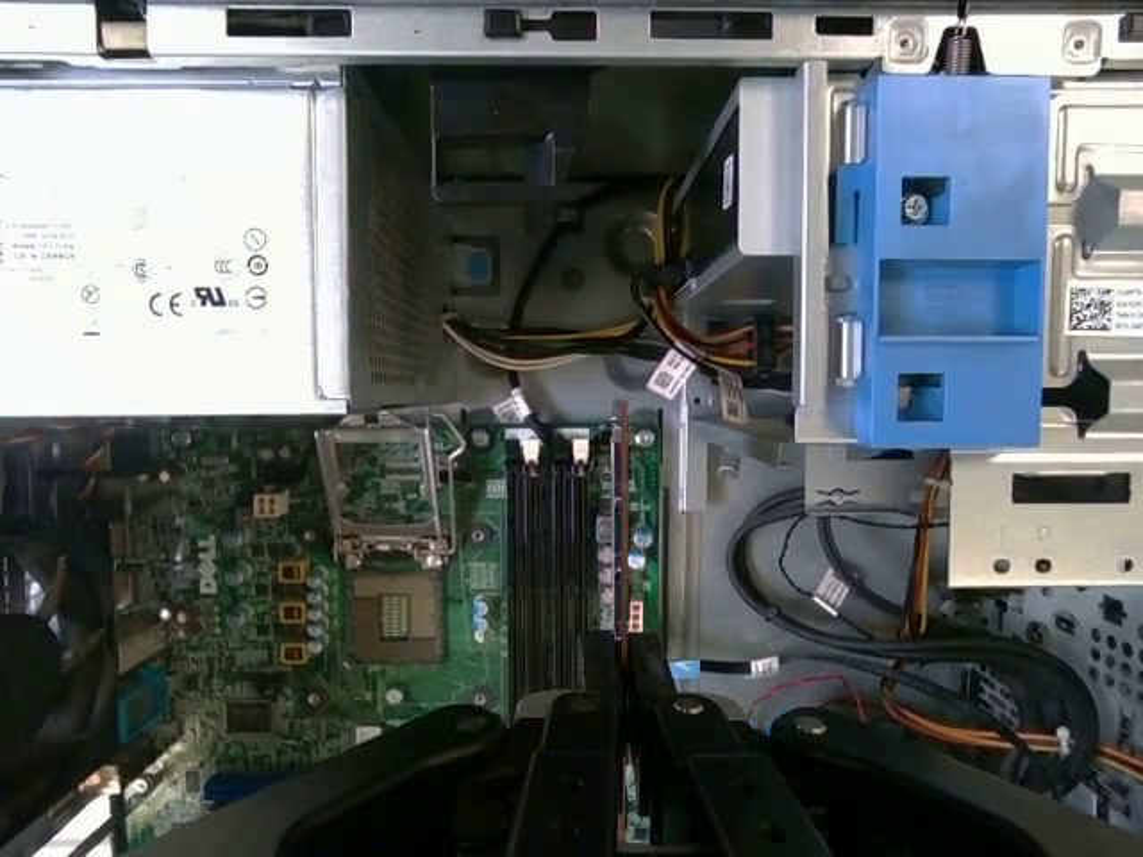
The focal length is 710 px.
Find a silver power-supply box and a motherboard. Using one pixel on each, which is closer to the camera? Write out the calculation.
Silver power-supply box: at (216, 245), depth ≈ 16.4 cm
Motherboard: at (350, 581), depth ≈ 31.3 cm
Comparison: 16.4 < 31.3
Answer: silver power-supply box
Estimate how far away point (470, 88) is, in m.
0.162
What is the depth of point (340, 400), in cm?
16.7
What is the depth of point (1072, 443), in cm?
16.6
